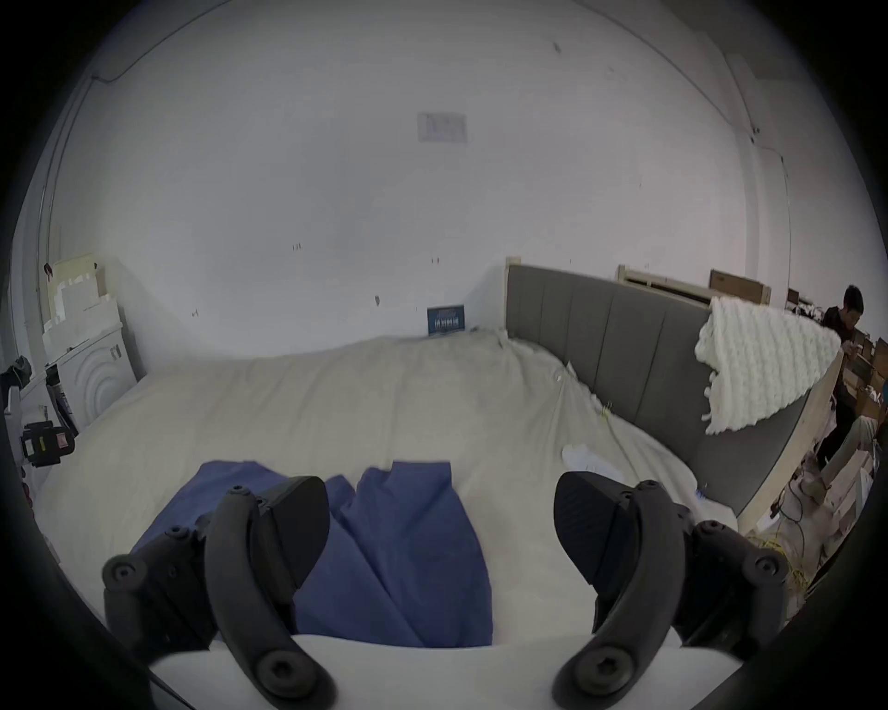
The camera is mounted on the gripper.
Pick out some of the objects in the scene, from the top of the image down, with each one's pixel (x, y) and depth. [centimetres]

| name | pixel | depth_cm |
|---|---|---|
| dark blue box | [442, 319] | 123.1 |
| gray upholstered headboard | [632, 346] | 48.0 |

